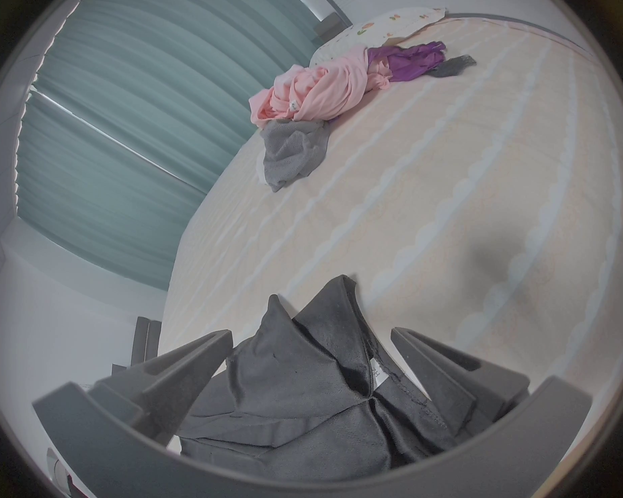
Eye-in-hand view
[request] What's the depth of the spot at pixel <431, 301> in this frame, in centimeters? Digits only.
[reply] 11.7
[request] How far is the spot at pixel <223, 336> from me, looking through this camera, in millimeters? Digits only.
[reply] 78
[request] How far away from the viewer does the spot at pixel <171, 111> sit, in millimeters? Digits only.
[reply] 816
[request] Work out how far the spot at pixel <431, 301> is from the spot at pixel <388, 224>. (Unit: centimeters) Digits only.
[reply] 8.2
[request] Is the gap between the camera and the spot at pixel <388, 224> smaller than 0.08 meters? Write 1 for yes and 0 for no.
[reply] 0
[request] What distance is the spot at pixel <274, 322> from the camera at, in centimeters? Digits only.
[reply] 20.4
